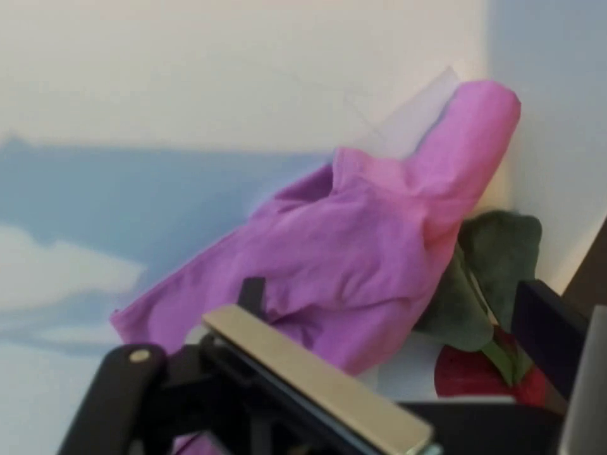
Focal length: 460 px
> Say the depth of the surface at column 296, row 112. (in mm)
Around 251 mm
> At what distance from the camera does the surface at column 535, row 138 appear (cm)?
Around 30.9 cm
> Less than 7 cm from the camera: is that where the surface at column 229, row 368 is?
No
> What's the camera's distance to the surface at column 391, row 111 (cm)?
Around 26.8 cm
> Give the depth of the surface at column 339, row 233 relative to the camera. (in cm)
Around 25.0 cm
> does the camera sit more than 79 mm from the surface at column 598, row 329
Yes
